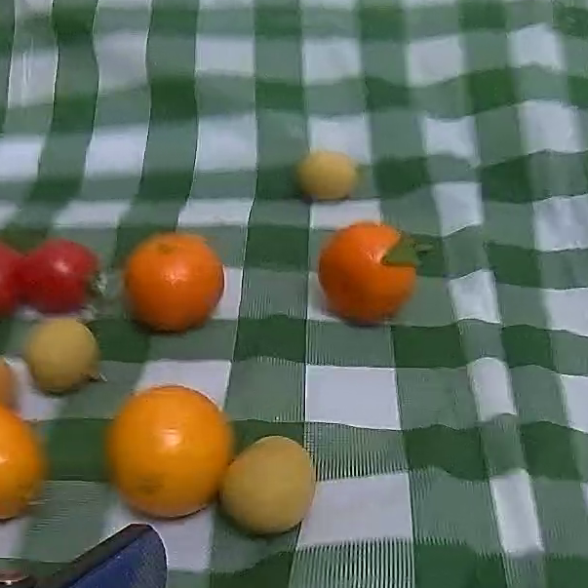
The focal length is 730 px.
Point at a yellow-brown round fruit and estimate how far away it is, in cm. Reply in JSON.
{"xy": [267, 487], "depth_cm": 20.5}
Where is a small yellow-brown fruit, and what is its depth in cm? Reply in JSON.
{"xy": [61, 355], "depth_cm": 23.8}
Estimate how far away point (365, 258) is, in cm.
27.5
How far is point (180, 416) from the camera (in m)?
0.207
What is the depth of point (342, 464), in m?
0.229
